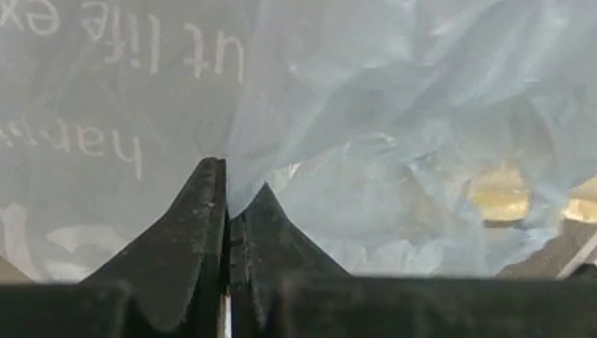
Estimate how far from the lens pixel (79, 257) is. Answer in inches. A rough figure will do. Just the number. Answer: 7
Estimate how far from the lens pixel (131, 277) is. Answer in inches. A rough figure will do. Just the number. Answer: 3
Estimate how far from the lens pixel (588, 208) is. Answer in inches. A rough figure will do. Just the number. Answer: 20
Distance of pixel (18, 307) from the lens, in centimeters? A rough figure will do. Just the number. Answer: 3
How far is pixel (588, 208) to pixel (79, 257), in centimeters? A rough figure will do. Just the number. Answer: 41
